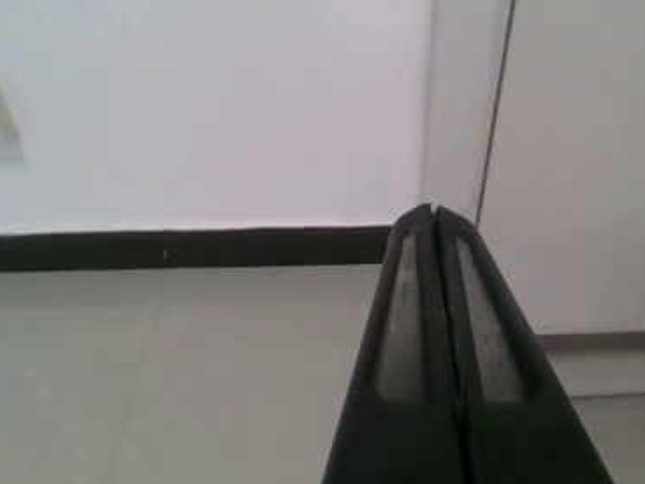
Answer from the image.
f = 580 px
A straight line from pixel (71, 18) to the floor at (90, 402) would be 49.5 cm long.
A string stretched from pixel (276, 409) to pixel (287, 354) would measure 8.7 cm.
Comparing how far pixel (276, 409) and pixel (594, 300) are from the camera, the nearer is pixel (594, 300).
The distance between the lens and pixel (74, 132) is 82.6 cm.
